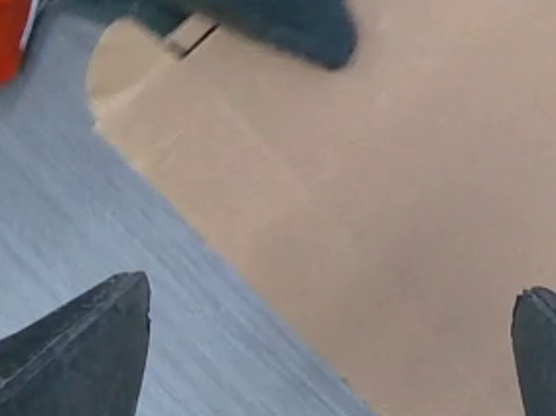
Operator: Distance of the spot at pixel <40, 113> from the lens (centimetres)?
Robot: Approx. 37 centimetres
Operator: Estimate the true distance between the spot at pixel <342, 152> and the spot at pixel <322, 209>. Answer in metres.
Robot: Approx. 0.02 metres
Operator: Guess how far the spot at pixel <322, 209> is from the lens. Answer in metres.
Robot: Approx. 0.22 metres
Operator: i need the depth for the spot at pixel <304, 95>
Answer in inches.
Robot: Approx. 9 inches
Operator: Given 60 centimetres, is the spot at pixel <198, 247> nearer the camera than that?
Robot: Yep
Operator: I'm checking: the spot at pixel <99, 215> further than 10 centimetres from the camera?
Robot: Yep
